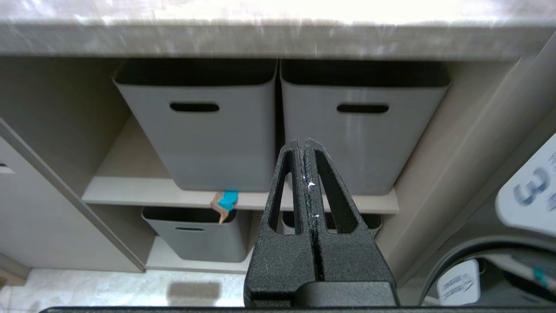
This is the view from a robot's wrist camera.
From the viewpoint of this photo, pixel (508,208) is 30.5 cm away.
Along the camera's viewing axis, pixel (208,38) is 28.8 cm out.
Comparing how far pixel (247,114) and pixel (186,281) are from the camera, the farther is pixel (186,281).
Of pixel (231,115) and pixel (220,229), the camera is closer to pixel (231,115).
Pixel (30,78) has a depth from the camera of 51.4 cm.
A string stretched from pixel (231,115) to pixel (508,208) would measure 38.3 cm.
